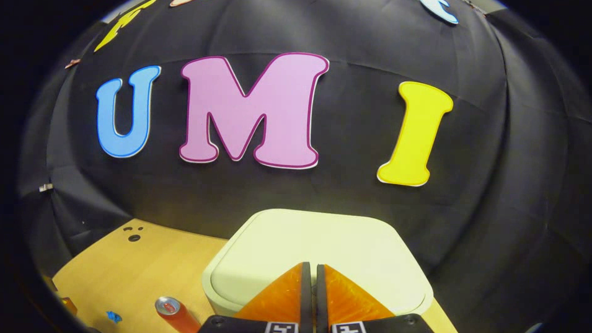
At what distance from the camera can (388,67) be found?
0.354 metres

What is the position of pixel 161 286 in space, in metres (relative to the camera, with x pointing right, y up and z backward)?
(-0.361, -0.332, -0.324)

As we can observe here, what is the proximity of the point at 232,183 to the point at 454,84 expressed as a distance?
25.40 inches

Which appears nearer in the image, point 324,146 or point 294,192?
point 324,146

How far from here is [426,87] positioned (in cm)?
35.3

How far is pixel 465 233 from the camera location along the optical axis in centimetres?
44.3

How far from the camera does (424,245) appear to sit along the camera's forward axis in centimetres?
49.3

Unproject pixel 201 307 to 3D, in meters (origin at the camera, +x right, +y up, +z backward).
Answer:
(-0.223, -0.342, -0.291)

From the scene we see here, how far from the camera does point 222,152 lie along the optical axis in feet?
1.452

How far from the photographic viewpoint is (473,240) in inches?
15.64

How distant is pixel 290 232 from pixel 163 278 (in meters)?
0.451

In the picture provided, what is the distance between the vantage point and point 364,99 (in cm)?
38.4

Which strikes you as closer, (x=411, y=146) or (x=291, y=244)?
(x=291, y=244)

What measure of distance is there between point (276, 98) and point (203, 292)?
1.754 ft

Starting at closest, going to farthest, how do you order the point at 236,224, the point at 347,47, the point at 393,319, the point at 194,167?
1. the point at 393,319
2. the point at 347,47
3. the point at 194,167
4. the point at 236,224

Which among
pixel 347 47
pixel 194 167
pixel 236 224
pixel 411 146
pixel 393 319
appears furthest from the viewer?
pixel 236 224

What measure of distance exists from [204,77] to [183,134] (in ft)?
0.540

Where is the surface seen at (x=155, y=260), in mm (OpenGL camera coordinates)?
(-443, -308, -425)

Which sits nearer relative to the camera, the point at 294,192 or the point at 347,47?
the point at 347,47

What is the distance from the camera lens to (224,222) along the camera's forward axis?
0.534 m

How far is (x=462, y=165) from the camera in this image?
40.4 cm

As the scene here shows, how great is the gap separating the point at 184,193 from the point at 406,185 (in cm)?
60.4

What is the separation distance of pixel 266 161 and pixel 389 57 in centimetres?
39.7
